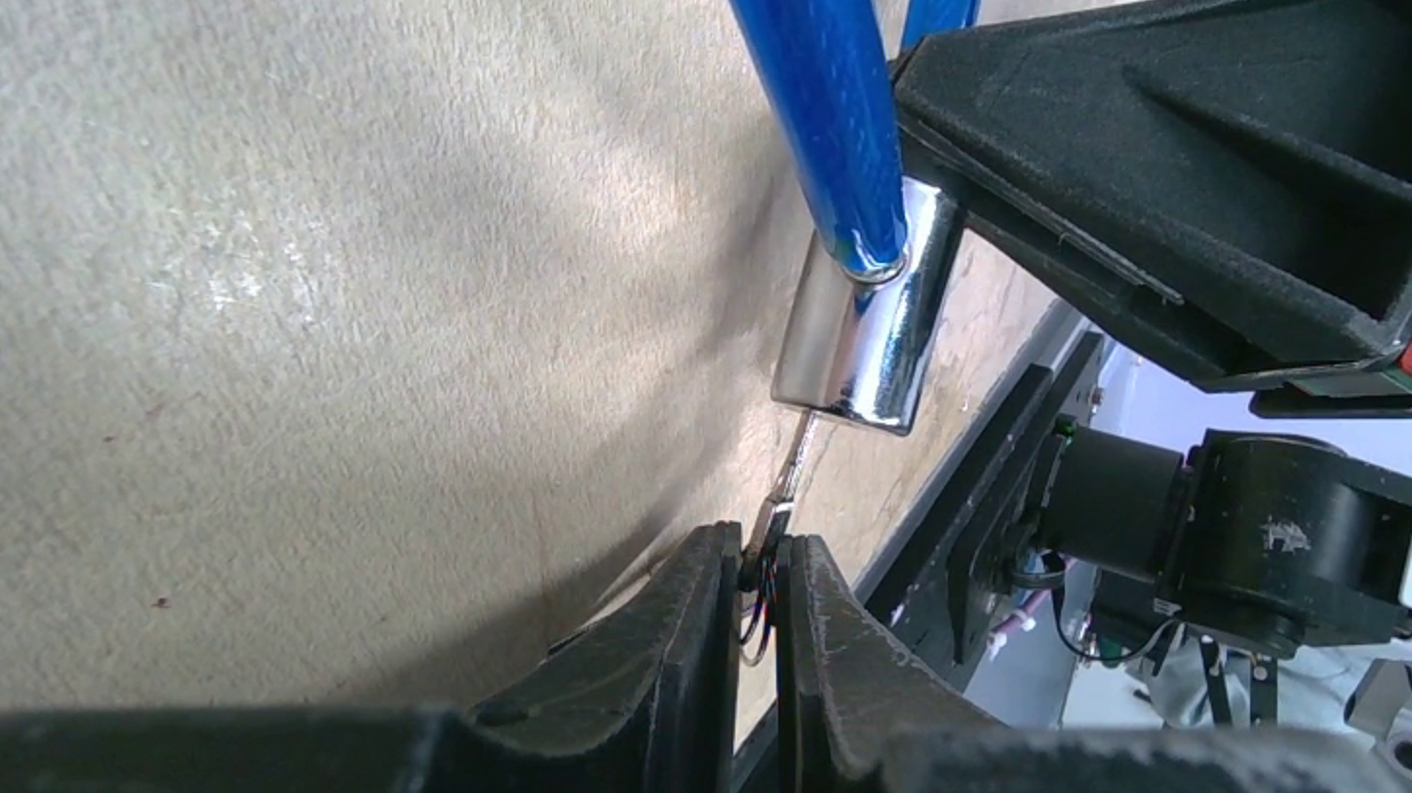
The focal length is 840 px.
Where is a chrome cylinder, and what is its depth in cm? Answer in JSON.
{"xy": [851, 365], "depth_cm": 13.0}
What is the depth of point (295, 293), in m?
0.085
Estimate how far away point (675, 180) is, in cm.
13.2
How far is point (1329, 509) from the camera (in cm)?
32.8
